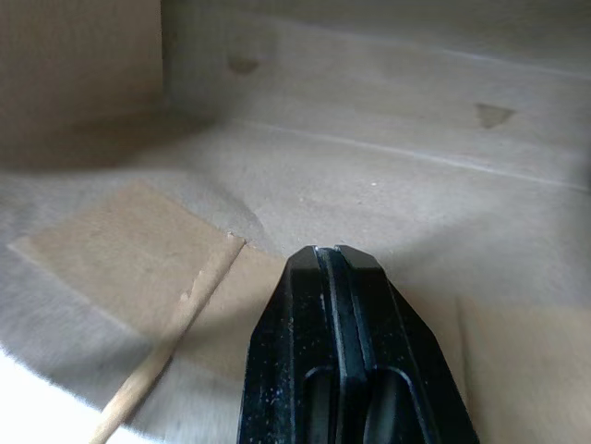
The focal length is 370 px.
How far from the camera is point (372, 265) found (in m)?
0.08

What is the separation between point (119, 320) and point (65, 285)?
0.059ft

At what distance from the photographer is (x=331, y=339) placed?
6.2 centimetres

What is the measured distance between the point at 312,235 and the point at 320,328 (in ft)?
0.21

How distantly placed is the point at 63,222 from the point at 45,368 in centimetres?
4.5

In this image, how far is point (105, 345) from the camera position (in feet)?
0.27

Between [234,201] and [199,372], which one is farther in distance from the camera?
[234,201]

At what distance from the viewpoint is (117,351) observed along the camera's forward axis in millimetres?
82

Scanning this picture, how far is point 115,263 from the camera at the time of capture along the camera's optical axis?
0.327 feet

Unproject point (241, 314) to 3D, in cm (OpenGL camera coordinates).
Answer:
(-1.3, -2.4, -9.6)

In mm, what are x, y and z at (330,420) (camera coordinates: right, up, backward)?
(7, -33, -61)

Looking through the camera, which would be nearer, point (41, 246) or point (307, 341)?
point (307, 341)

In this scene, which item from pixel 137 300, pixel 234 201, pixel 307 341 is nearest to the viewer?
pixel 307 341

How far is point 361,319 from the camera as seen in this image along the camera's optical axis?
6.5 cm

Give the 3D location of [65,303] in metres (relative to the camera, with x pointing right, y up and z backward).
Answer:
(-0.055, -0.020, -0.088)

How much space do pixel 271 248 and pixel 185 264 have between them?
0.092ft

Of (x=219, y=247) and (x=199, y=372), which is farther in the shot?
(x=219, y=247)

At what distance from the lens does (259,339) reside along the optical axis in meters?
0.07

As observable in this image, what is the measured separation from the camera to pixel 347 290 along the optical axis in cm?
7.2

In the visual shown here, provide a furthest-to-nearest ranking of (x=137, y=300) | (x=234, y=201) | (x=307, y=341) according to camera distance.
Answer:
(x=234, y=201) > (x=137, y=300) > (x=307, y=341)

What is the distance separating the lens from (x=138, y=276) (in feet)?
0.32

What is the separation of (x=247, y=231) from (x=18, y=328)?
67 mm

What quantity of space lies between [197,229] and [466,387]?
0.09m
